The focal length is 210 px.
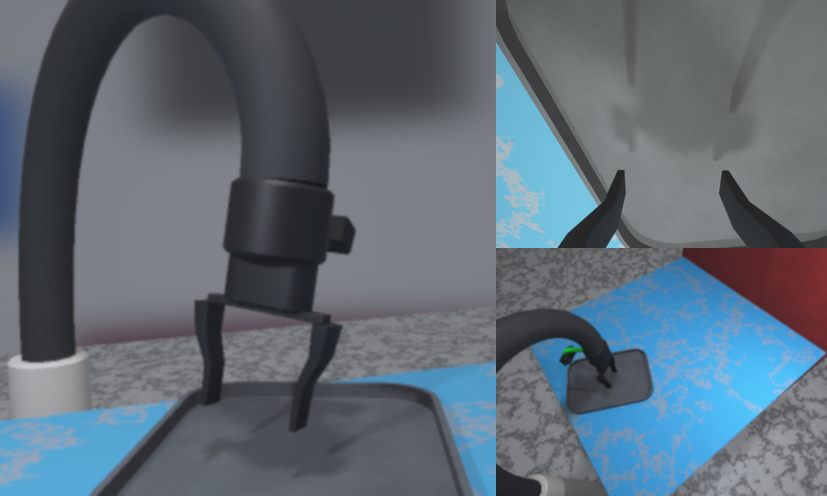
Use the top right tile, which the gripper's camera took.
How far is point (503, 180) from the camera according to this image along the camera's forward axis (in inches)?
8.69

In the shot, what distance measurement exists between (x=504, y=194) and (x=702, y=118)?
23.2 cm

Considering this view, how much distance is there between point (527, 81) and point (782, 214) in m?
0.23

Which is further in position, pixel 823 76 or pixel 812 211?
pixel 812 211

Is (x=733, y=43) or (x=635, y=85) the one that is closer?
(x=733, y=43)

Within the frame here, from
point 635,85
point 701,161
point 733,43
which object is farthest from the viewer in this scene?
point 701,161

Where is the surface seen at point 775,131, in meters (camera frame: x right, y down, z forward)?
(0.083, 0.005, 0.153)

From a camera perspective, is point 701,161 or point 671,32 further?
point 701,161

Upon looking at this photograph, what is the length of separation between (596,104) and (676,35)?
7.8 cm

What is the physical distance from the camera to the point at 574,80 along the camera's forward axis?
0.15m

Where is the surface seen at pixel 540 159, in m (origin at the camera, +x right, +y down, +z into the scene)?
(-0.115, 0.034, 0.200)

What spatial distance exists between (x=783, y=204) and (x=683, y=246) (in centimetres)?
11.3

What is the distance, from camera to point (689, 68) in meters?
0.14

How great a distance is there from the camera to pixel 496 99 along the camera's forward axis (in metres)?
0.17

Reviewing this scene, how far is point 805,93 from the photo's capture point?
0.452 feet

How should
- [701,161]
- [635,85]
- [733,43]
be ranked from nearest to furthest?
[733,43] < [635,85] < [701,161]

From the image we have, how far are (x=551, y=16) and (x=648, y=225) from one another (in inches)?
8.03

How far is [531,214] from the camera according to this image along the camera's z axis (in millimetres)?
241

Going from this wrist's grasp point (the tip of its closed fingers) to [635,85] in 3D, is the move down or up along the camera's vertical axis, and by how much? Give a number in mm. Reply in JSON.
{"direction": "up", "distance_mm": 67}

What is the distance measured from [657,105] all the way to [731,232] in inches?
5.98

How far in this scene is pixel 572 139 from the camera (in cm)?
17.5

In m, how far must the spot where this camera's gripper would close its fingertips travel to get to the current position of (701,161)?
0.04

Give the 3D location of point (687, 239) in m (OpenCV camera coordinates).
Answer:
(0.028, 0.122, 0.222)

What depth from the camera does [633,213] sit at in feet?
0.70

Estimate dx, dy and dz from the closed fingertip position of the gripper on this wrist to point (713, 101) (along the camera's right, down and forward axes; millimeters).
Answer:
(29, -55, 8)

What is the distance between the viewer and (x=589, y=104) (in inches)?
6.38
